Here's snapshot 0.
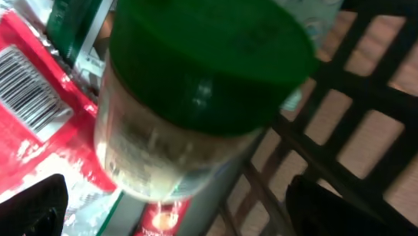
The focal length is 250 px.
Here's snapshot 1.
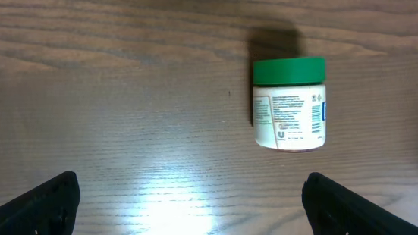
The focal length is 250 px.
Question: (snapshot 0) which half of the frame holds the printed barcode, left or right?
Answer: Left.

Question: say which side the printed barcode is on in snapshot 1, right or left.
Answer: Right.

